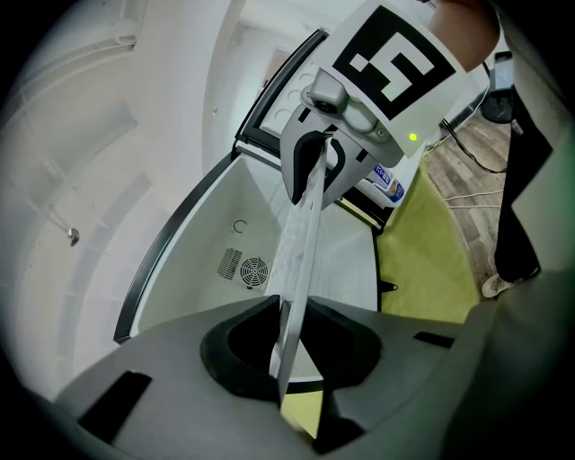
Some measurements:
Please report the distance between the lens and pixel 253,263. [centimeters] 38.6 cm.
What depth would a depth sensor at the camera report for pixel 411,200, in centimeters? 32.1 cm.
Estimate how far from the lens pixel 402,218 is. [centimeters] 33.5 cm.
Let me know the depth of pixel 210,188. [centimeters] 21.2 cm.
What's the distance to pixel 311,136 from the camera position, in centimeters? 11.4 cm.
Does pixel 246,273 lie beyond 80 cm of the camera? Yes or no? No.
